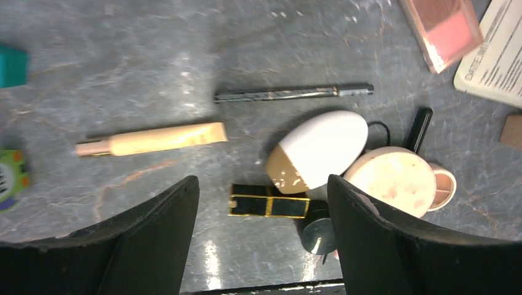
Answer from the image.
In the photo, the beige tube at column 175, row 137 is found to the left of the gripper.
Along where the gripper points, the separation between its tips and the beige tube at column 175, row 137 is 71mm.
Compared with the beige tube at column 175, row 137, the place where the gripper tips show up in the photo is lower.
